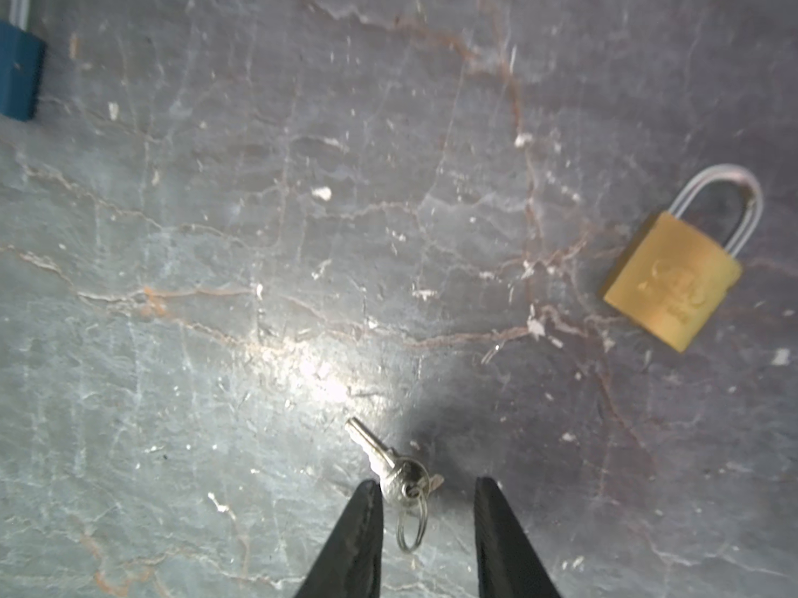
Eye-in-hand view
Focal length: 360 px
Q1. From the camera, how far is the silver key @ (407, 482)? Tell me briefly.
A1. The silver key @ (407, 482) appears at a camera distance of 11.3 cm.

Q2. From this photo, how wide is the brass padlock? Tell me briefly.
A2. The real width of the brass padlock is roughly 2.5 cm.

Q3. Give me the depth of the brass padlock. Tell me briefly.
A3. The camera sees the brass padlock at a depth of 8.8 cm.

